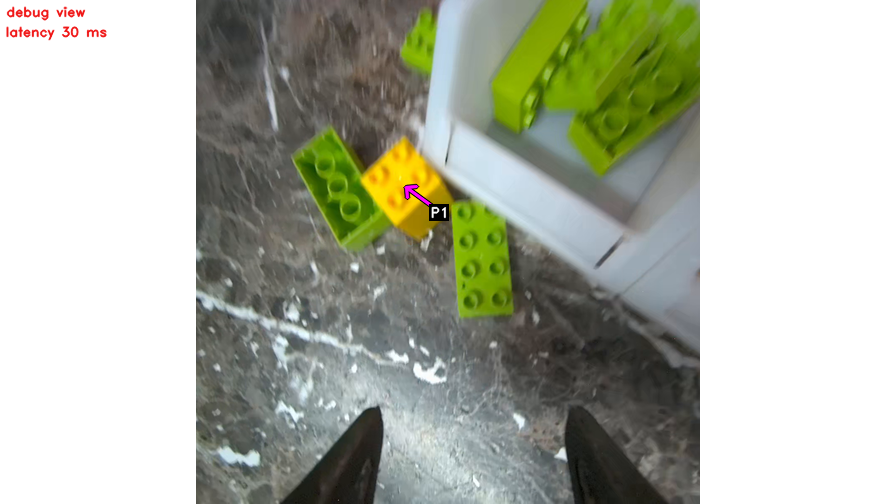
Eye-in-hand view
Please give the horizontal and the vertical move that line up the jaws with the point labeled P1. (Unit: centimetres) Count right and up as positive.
-3.1, 5.4
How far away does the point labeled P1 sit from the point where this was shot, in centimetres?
14.3
